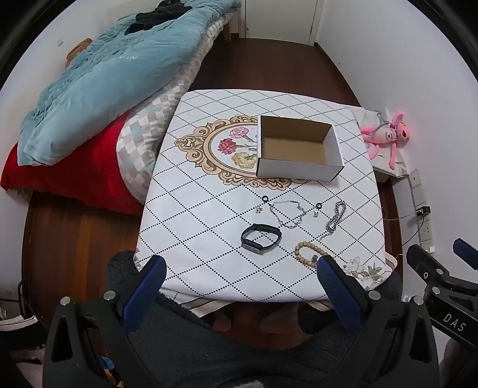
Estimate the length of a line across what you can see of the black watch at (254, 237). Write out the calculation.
Real size: about 7.1 cm
Opposite edges: (241, 234), (277, 242)
Size in the image = sqrt((277 - 241)^2 + (242 - 234)^2) = 37 px
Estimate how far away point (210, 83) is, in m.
1.177
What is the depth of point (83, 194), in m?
0.525
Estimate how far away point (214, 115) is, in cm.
45.7
